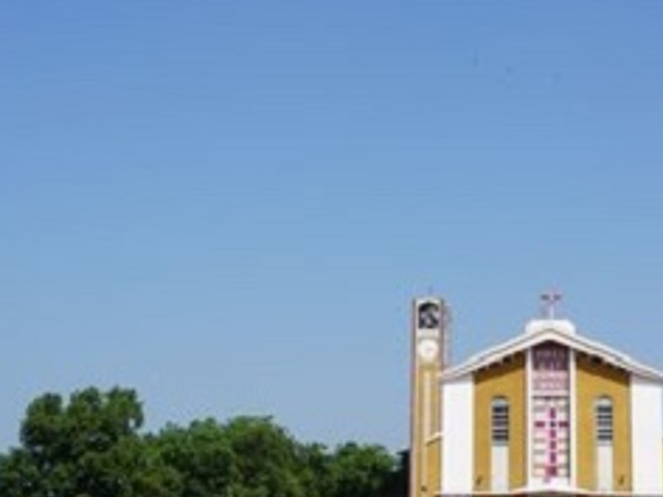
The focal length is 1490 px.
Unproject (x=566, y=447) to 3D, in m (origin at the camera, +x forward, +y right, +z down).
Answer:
(57.04, 9.09, 7.74)

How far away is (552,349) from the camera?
5810cm

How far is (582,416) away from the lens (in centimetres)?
5754

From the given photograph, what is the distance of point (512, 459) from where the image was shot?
57.5 metres

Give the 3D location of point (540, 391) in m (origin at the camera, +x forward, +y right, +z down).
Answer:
(57.65, 8.18, 5.60)

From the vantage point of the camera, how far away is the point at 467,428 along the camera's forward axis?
5811cm

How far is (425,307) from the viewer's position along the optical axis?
62.6 m

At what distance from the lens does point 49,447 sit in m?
82.2

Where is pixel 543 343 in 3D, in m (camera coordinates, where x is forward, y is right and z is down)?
(57.93, 8.33, 3.75)

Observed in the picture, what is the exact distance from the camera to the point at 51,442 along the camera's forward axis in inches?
3227

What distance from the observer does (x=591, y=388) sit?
57.9m

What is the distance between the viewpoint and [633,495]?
56537mm
